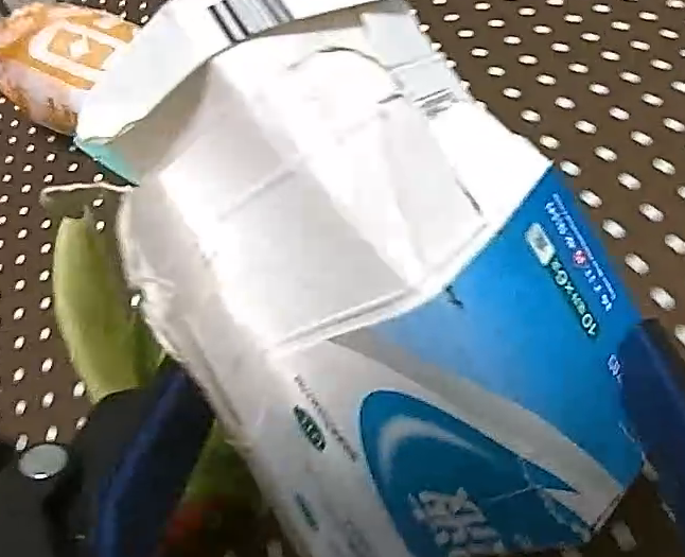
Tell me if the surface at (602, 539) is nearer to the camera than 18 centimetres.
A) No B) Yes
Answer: B)
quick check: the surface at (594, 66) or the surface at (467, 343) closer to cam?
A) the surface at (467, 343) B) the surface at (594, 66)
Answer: A)
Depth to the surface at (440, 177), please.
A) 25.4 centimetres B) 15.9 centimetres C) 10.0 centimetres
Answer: C)
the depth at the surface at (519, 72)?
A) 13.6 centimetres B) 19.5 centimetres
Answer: B)
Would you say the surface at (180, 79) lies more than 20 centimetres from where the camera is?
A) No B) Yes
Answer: A)
